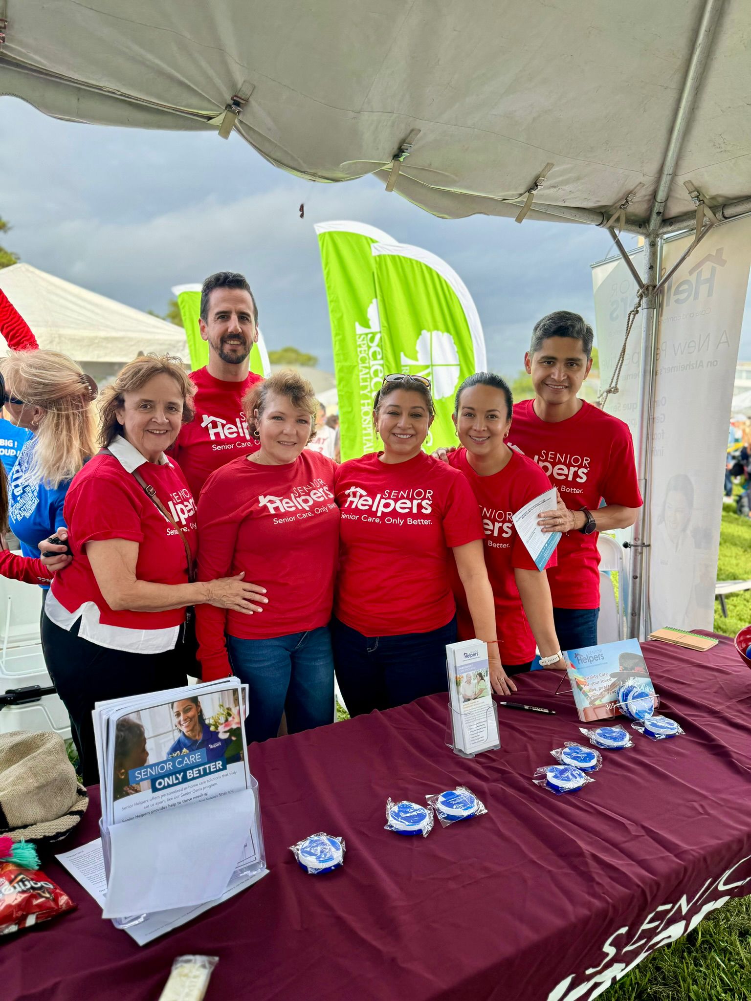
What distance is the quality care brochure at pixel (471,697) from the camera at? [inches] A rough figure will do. 54 in
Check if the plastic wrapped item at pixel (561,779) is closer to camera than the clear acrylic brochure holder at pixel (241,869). no
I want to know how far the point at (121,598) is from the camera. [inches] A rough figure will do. 58 in
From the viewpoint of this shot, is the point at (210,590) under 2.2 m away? yes
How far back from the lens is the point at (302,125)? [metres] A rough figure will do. 1.80 m
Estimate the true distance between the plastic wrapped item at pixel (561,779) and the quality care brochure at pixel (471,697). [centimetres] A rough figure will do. 21 cm
